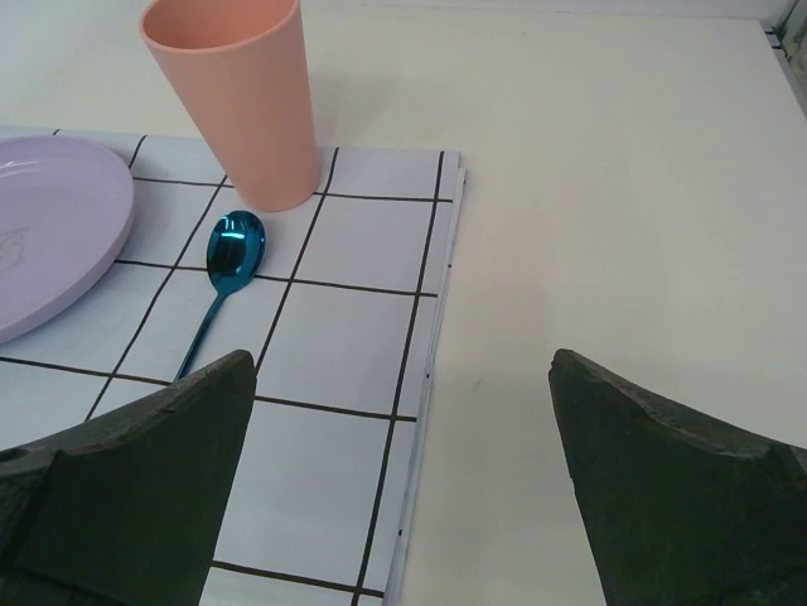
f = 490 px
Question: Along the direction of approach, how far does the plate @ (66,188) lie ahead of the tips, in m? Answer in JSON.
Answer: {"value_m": 0.223}

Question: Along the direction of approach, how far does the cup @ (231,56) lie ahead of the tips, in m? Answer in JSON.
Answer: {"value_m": 0.175}

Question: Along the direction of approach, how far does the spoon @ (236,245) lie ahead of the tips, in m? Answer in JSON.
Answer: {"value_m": 0.142}

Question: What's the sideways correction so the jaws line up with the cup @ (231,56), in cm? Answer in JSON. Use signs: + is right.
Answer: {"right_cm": -8.7}

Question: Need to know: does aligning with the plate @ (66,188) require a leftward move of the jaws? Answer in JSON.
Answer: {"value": true}

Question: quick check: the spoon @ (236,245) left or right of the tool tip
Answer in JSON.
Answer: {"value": "left"}

